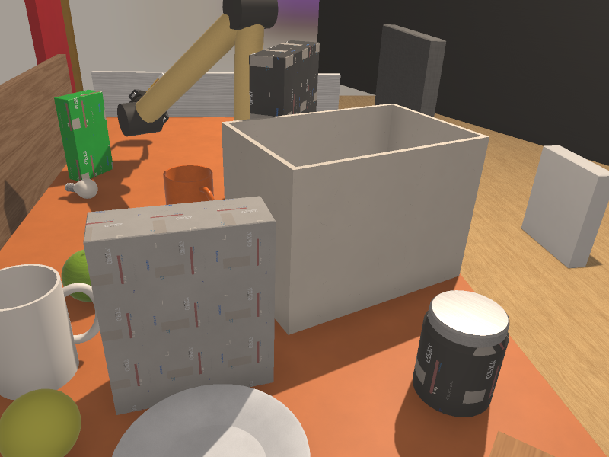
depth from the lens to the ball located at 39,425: 16.2 in
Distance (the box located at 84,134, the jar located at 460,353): 33.7 in
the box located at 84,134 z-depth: 39.4 in
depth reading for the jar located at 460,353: 18.4 in
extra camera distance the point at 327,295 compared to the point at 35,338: 5.5 in
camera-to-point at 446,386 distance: 19.4 in
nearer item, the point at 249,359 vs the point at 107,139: the point at 249,359
